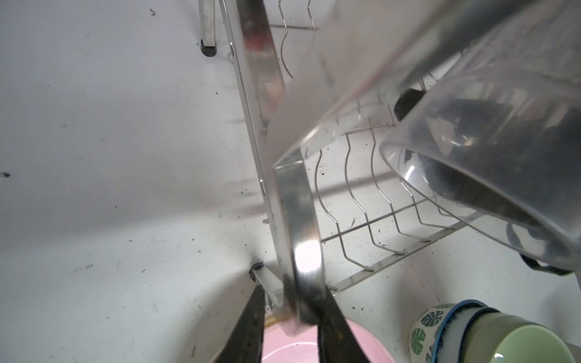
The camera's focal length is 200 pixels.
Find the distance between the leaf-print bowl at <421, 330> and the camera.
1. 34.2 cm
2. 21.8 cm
2

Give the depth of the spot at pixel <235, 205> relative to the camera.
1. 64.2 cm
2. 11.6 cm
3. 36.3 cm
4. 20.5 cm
4

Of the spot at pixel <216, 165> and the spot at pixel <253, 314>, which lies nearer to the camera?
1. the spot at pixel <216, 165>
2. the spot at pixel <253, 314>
2

